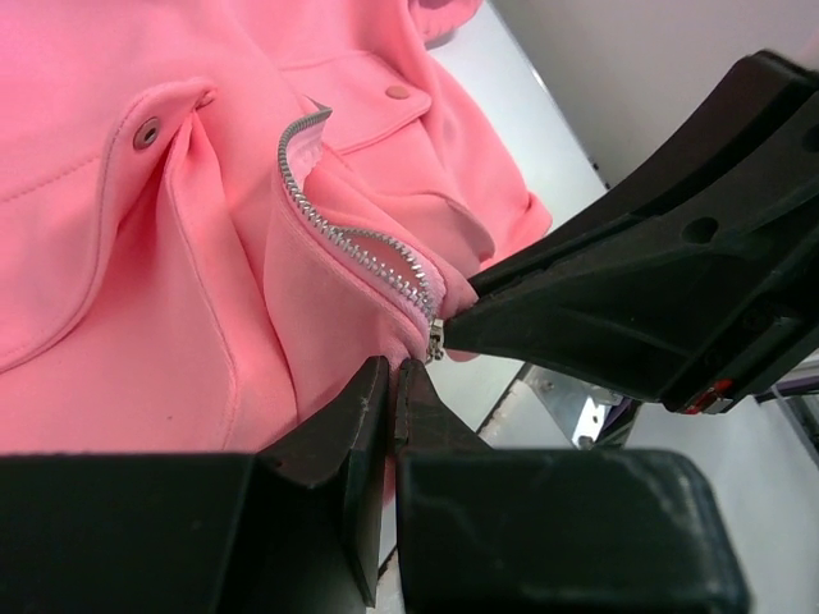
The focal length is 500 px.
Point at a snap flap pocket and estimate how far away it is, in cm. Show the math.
Pixel: (371, 99)
Edge pixels: (341, 57), (387, 136)
Size in pixels = √((387 − 341)² + (136 − 57)²) = 91 px
Real size ≈ 6.9 cm
Depth = focal length × real size ÷ size in pixels = 500 × 6.9 ÷ 91 = 37.9 cm
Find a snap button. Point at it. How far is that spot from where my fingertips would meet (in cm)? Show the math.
Where the fingertips would meet: at (393, 368), depth ≈ 14.9 cm
Snap button: at (146, 134), depth ≈ 19.6 cm
Forward = object depth − fingertip depth = 19.6 − 14.9 = 4.7 cm
Right of the fingertips ≈ -9.9 cm
Down from the fingertips ≈ -8.7 cm
Total distance = √(forward² + right² + down²) = √(4.7² + (-9.9)² + (-8.7)²) = 14.0 cm
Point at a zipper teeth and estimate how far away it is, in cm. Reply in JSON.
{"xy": [413, 291], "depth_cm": 15.2}
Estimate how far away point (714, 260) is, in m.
0.150
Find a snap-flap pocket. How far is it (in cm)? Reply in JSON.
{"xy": [60, 220], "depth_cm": 22.1}
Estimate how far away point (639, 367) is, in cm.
18.4
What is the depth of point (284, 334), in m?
0.182
